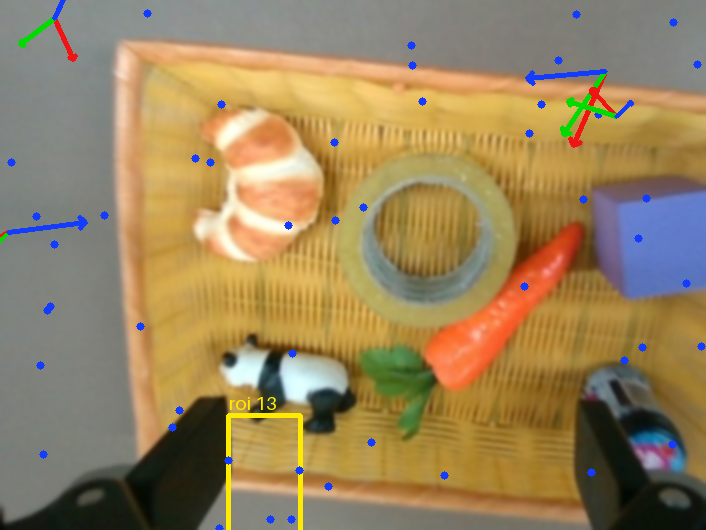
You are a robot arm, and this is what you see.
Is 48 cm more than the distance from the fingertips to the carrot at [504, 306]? yes
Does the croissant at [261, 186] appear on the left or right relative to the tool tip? left
